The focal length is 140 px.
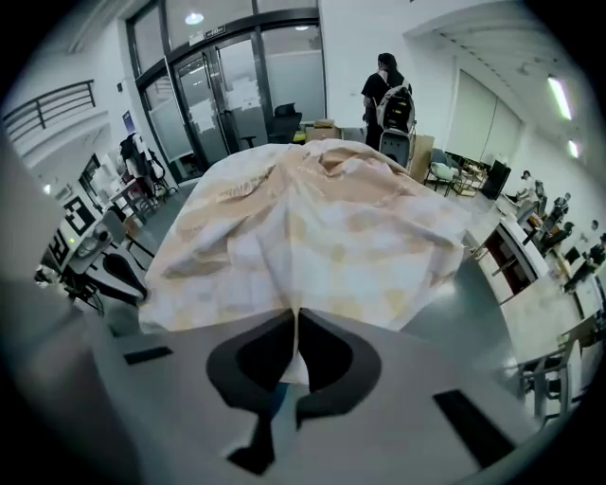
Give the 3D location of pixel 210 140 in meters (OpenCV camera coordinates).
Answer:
(-1.769, -1.944, 2.217)

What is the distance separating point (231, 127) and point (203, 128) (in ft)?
2.023

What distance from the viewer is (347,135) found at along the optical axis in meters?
1.676

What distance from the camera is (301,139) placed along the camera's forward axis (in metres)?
1.998

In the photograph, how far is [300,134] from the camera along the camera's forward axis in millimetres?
2035

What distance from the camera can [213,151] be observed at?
7.827 feet

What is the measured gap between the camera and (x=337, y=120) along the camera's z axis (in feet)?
6.038

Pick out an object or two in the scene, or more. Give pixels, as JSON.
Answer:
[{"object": "person", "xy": [375, 86]}, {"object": "hem", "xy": [295, 351]}]

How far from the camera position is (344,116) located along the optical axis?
69.90 inches

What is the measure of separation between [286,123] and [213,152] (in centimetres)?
182.2

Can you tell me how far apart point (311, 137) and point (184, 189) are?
291.1cm

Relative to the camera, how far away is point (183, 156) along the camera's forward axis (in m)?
2.451

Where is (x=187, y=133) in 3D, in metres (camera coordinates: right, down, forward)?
(-2.227, -2.086, 1.970)

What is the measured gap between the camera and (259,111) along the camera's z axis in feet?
6.321
